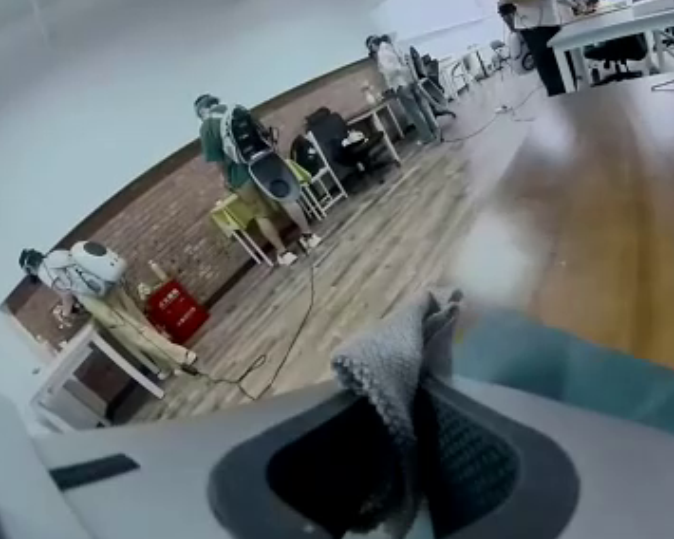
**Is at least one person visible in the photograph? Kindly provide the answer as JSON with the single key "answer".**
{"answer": "yes"}

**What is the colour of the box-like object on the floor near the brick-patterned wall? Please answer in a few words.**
Red

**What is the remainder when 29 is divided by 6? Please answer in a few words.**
The remainder is 5

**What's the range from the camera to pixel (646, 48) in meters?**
About 1.04 metres.

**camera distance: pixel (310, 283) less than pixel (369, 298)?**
No.

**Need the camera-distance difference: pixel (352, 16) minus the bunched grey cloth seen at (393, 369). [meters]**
Around 3.09 metres deeper.

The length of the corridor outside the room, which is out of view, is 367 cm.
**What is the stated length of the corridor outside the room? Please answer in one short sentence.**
The stated length of the corridor is 367 cm.

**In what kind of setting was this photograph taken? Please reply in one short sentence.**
The photograph was taken in a large indoor room with several people and work tables.

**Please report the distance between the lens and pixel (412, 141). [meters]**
I'd estimate 3.58 metres.

